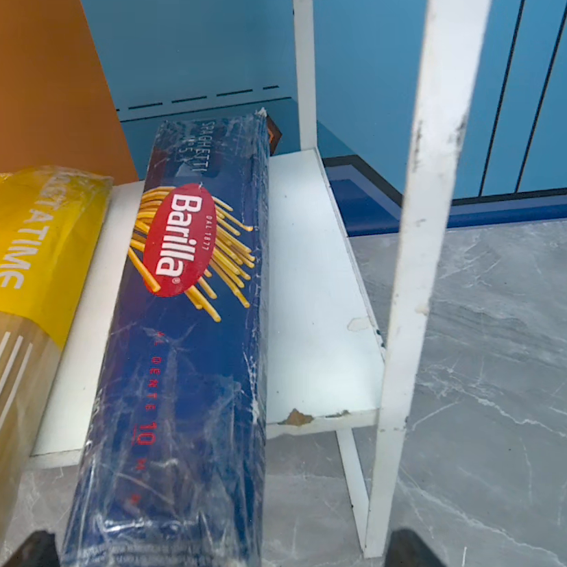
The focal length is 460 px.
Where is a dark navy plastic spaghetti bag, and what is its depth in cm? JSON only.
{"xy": [164, 529], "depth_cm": 12.6}
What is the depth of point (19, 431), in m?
0.19
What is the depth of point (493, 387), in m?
0.36
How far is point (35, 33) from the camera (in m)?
0.41
